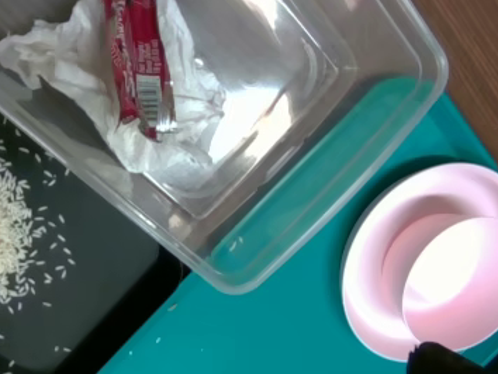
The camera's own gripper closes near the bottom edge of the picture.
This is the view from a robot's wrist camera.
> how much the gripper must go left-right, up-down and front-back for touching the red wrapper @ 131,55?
That's 3.5 centimetres left, 2.9 centimetres up and 20.8 centimetres forward.
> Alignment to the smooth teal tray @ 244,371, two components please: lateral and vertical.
Move 4.7 centimetres right and 24.6 centimetres down to align with the smooth teal tray @ 244,371.
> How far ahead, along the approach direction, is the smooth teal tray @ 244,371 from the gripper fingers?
About 22.6 centimetres along the axis.
